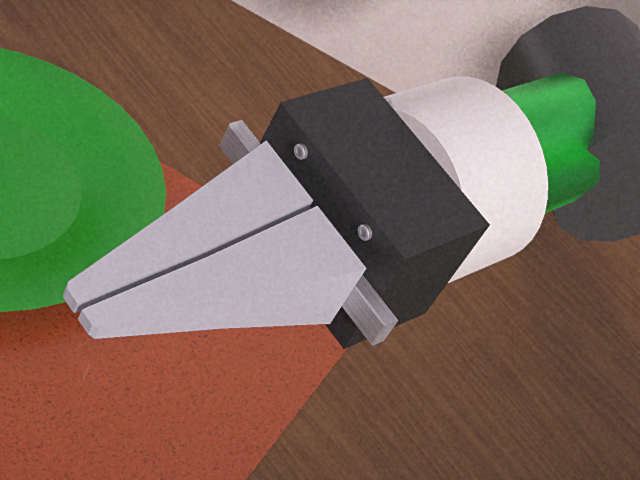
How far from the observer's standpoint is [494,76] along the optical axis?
0.836 m

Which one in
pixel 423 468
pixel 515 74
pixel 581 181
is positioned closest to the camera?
pixel 581 181

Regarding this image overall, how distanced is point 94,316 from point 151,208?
0.329 metres

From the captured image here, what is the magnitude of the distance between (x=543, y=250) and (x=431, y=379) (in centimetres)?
13.5

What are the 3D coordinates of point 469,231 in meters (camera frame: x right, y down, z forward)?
(0.046, -0.003, 0.442)

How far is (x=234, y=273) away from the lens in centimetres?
41.6

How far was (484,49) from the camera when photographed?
2.723 feet

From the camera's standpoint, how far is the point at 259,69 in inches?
33.51

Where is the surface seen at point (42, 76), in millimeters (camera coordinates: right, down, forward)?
(-149, -88, 768)

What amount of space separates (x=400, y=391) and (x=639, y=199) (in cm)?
20.6

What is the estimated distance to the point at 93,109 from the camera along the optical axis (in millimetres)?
762

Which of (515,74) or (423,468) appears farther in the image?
(423,468)

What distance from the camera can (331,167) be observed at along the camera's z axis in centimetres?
43.7

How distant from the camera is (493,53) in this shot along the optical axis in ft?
2.718

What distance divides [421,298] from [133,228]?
0.273 meters

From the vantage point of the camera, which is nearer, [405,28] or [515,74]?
[515,74]

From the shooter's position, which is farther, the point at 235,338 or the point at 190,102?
the point at 190,102

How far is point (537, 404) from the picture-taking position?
0.720 meters

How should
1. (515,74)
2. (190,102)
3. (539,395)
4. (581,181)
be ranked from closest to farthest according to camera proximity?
(581,181) < (515,74) < (539,395) < (190,102)

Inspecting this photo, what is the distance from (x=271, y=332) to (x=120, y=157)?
126 millimetres

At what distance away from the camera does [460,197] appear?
0.451 meters

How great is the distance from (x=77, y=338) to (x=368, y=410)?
0.466 ft

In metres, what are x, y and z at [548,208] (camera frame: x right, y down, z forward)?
(0.081, -0.011, 0.509)
